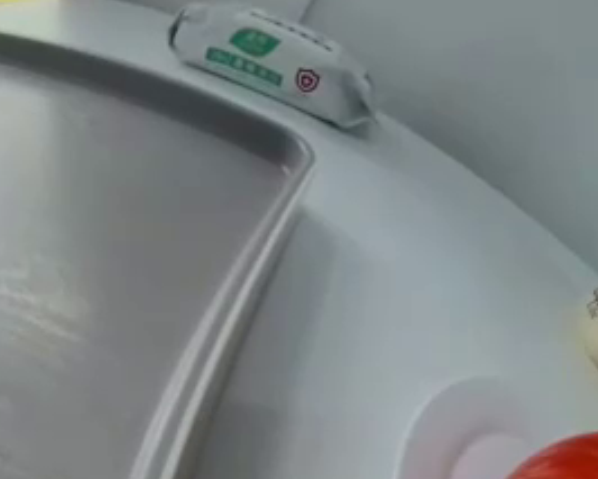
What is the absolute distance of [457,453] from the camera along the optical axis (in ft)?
0.347

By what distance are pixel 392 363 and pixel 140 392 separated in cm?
9.9

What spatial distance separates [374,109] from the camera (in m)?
0.324

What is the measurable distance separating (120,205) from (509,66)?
558 mm

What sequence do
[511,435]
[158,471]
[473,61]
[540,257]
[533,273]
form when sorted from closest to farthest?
1. [158,471]
2. [511,435]
3. [533,273]
4. [540,257]
5. [473,61]

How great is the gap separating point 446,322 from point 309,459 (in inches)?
4.57

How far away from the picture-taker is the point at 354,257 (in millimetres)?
185

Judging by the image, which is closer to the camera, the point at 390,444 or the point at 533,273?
the point at 390,444

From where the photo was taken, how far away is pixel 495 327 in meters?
0.189

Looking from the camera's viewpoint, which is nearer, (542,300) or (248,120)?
(248,120)

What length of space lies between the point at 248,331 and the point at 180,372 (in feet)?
0.116

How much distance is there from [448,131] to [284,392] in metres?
0.545

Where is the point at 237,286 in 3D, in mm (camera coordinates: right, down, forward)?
(-20, 14, 110)

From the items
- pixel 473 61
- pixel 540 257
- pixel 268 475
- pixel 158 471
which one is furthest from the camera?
pixel 473 61

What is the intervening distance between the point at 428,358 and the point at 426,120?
486mm

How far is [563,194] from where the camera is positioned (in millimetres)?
525

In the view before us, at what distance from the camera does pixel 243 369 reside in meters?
0.113

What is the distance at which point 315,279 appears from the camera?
0.161 meters

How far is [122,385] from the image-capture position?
87 millimetres

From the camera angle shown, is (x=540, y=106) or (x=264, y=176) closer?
(x=264, y=176)

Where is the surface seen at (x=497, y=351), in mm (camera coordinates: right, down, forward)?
(118, 62, 171)

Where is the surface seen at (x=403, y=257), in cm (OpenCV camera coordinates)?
(6.3, 0.9, 20.5)

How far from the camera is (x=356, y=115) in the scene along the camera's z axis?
0.316 meters
